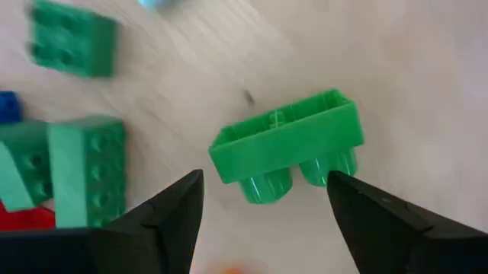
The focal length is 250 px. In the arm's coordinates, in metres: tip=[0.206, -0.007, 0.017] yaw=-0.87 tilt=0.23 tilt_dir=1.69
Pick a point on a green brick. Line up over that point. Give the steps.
Green brick: at (289, 155)
Where the gripper would land: (269, 177)
Gap right in the picture ≈ 0.008 m
Gap up in the picture ≈ 0.011 m
Picture right, in the arm's axes = (cos(yaw), sin(yaw)) = (cos(-0.87), sin(-0.87)) = (0.645, -0.764)
Picture up, in the arm's axes = (-sin(yaw), cos(yaw)) = (0.764, 0.645)
Move = gap right × picture right + gap up × picture up = 0.008 × (0.645, -0.764) + 0.011 × (0.764, 0.645) = (0.014, 0.001) m
New position = tip + move = (0.206, -0.007) + (0.014, 0.001) = (0.220, -0.006) m
Length of the move = √(0.014² + 0.001²) = 0.014 m
Already lined up (within 0.02 m)? 0.014 < 0.02, so yes
